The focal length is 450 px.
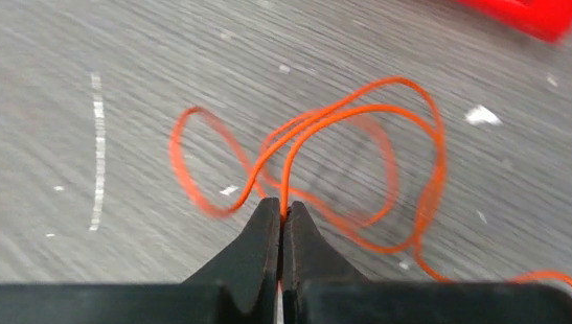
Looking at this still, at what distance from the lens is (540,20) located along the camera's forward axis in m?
0.137

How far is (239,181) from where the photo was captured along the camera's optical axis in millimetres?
196

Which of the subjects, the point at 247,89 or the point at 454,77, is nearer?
the point at 454,77

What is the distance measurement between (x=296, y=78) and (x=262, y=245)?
108 mm

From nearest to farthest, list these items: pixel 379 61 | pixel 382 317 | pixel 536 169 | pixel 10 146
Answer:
pixel 382 317
pixel 536 169
pixel 379 61
pixel 10 146

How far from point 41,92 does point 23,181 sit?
0.048 meters

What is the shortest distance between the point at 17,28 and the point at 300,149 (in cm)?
18.2

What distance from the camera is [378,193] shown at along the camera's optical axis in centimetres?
17.7

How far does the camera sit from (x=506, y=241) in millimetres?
160

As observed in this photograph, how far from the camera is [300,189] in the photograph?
0.187 m

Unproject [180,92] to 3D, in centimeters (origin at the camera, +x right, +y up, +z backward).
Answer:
(-4.9, 3.3, -21.2)

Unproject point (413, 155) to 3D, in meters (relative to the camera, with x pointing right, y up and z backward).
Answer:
(0.049, 0.003, -0.175)

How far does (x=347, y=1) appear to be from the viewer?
7.58 inches

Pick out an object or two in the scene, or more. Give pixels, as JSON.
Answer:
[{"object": "orange cable", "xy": [389, 83]}]

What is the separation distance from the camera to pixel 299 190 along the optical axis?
0.187 metres

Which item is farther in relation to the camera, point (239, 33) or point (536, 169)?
point (239, 33)

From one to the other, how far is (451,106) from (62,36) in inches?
7.89

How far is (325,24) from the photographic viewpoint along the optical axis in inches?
7.65
